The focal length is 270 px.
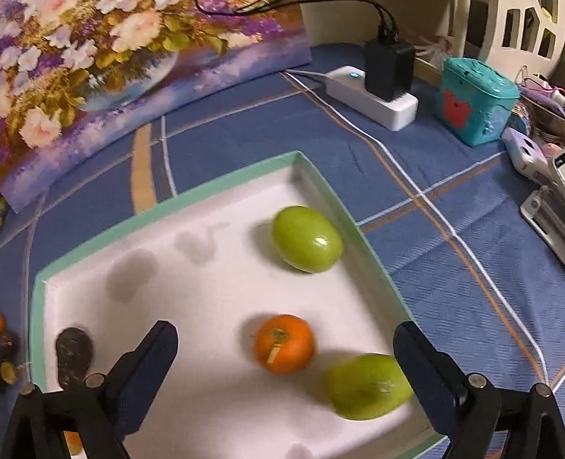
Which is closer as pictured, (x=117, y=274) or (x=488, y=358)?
(x=488, y=358)

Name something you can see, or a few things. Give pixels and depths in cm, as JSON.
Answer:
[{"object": "flower painting", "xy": [116, 54], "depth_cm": 27.1}, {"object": "blue checked cloth", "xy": [462, 261], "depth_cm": 17.8}, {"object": "tray", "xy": [160, 209], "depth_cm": 21.3}, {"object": "white power strip", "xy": [373, 98], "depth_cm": 26.7}]

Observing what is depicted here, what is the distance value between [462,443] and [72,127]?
0.49 meters

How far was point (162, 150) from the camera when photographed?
0.30 meters

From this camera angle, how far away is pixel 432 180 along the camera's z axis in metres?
0.22

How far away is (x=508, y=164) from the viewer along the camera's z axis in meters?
0.23

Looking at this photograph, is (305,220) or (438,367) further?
(305,220)

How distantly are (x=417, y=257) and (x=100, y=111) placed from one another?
0.44m

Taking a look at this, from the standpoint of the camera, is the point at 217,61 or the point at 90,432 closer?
the point at 90,432

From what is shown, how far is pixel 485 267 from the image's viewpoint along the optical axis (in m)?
0.17

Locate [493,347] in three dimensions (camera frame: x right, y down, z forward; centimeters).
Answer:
(15.1, 8.1, 13.7)

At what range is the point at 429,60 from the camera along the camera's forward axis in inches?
14.42

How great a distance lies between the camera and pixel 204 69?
1.110 feet

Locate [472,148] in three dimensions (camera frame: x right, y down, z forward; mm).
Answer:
(214, -96, 244)

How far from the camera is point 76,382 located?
0.470 ft

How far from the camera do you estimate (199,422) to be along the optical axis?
140 millimetres

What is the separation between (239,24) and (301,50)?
0.11 metres

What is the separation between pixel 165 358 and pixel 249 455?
3.94 inches
